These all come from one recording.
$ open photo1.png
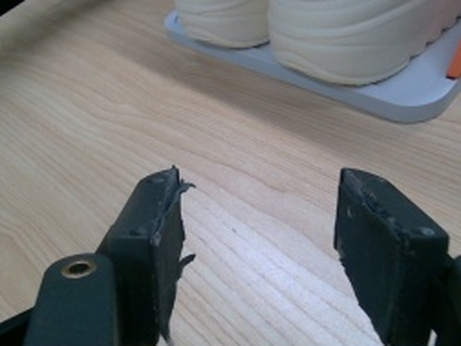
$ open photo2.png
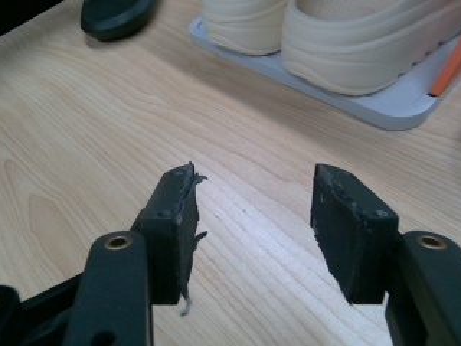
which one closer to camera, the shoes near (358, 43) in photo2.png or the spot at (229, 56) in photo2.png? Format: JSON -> {"answer": "shoes near (358, 43) in photo2.png"}
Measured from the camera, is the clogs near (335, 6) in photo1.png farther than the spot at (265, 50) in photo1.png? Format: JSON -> {"answer": false}
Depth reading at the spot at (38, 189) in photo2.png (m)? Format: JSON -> {"answer_m": 0.243}
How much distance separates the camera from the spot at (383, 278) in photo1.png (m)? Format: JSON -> {"answer_m": 0.078}
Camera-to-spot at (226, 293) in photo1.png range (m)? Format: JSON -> {"answer_m": 0.186}
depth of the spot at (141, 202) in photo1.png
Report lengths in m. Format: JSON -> {"answer_m": 0.085}
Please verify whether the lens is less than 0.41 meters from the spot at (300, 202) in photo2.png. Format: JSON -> {"answer": true}
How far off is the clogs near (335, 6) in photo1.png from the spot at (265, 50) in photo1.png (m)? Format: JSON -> {"answer_m": 0.085}
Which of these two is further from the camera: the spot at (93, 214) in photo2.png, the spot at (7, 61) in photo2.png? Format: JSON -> {"answer": "spot at (7, 61) in photo2.png"}
